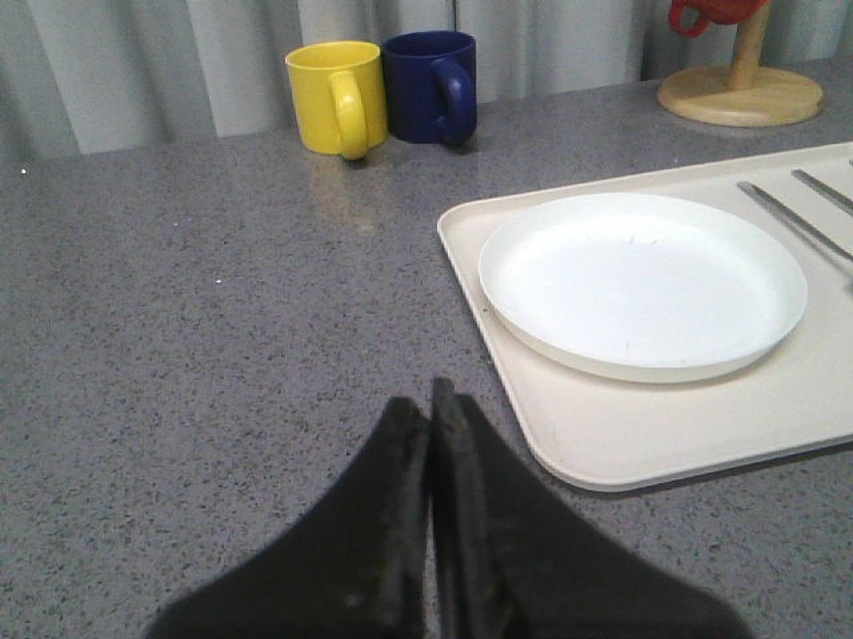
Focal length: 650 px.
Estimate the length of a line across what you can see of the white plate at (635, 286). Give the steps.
True span ~ 18.3 cm
Edge pixels: (483, 287), (805, 287)
Apparent span = 805 - 483 = 322 px
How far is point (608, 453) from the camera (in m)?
0.308
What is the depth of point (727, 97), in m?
0.635
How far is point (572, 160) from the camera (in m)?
0.577
